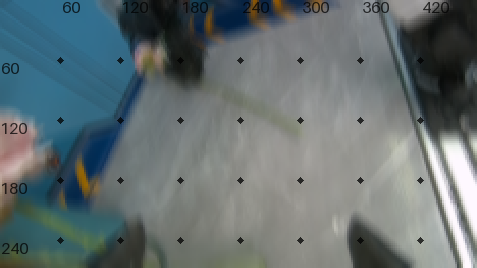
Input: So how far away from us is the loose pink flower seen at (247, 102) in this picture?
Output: 0.478 meters
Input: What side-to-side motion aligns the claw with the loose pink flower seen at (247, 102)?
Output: right 0.005 meters
